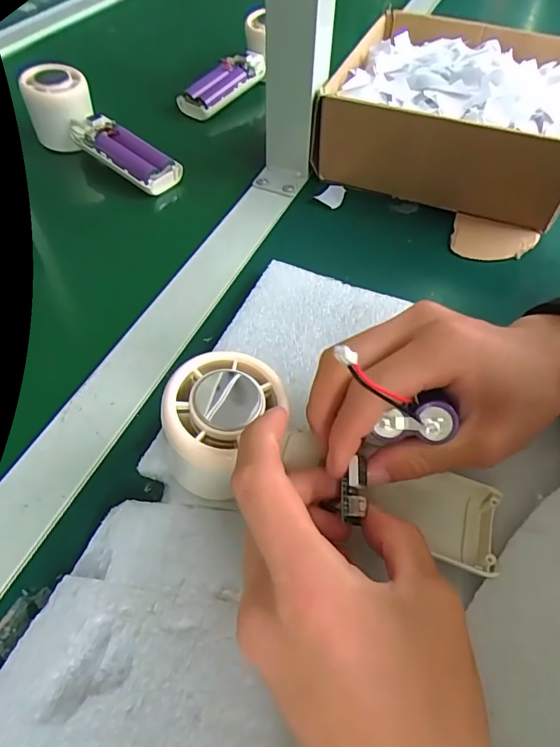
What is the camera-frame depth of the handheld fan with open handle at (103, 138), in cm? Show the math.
Opposite edges: (22, 70), (157, 196)
Physical span across the line of sight: about 16.7 cm
Span in the image = sqrt((157 - 22)^2 + (196 - 70)^2) = 185 px
Focal length: about 470 px
Depth = focal length * physical span / span in the image = 470 * 16.7 / 185 = 42.4 cm
